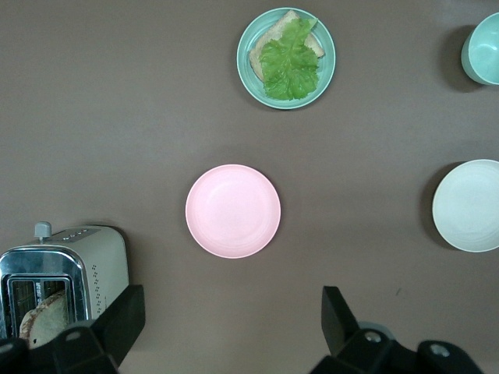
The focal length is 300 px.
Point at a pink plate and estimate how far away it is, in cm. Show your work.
Location: (232, 211)
Edge pixels: (185, 211), (281, 211)
Size in the image = 281 - 185 = 96 px
True size: about 20.3 cm
Distance from the camera = focal length * true size / size in the image = 300 * 20.3 / 96 = 63.4 cm
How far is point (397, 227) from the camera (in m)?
0.662
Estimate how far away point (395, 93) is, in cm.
63.3
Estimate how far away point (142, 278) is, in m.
0.677
